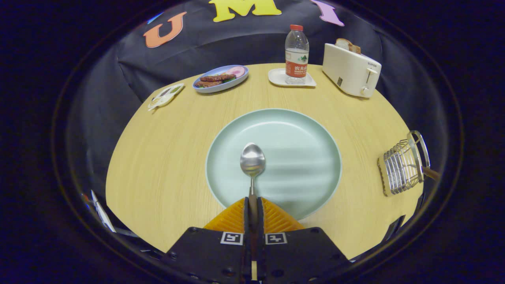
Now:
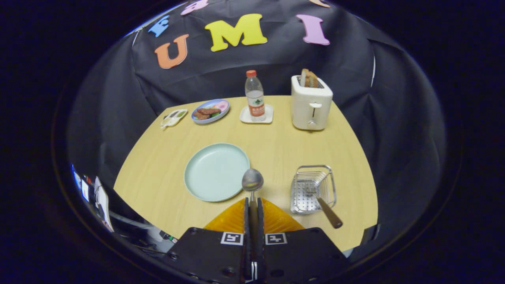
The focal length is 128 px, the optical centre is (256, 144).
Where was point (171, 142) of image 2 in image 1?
[166, 125]
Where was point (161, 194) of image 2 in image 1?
[168, 218]
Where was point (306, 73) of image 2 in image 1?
[346, 42]
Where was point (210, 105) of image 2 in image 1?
[217, 73]
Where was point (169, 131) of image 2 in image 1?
[162, 112]
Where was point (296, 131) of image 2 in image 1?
[348, 98]
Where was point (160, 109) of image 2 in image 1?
[147, 94]
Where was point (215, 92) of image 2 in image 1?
[217, 63]
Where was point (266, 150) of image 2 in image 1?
[331, 118]
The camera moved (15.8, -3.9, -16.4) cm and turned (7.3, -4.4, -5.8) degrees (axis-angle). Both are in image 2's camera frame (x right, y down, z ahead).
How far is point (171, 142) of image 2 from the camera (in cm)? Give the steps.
Match in image 1: (166, 125)
Lens distortion: too large to triangulate
Depth by eye: about 49.0 cm
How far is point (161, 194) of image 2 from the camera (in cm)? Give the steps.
Match in image 1: (168, 218)
Lens distortion: too large to triangulate
Depth by eye: about 30.1 cm
